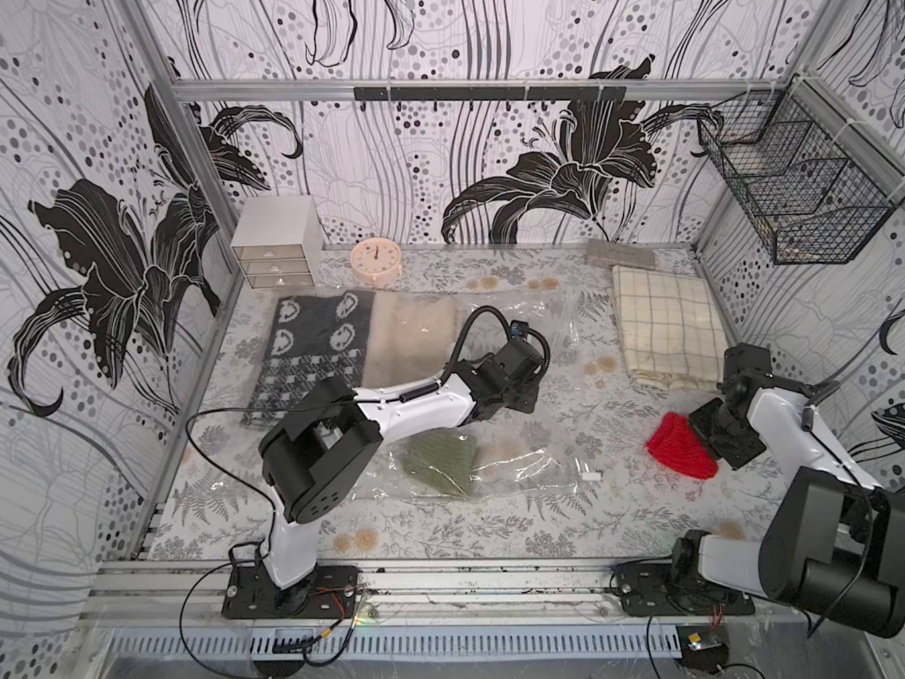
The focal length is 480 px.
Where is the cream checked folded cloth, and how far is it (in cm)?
(669, 321), 102.3 cm
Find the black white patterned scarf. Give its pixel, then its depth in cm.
(315, 340), 100.7 cm
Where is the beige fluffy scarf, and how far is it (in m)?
(412, 337), 1.011 m
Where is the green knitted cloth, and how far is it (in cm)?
(444, 460), 84.1 cm
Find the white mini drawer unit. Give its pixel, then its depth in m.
(277, 241), 1.057 m
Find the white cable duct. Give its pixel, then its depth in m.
(258, 644), 0.716 m
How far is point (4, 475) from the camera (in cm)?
61.7
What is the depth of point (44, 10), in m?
0.659
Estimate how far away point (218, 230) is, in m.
1.178
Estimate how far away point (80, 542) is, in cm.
74.4
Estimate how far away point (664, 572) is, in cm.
76.0
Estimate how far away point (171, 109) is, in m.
0.948
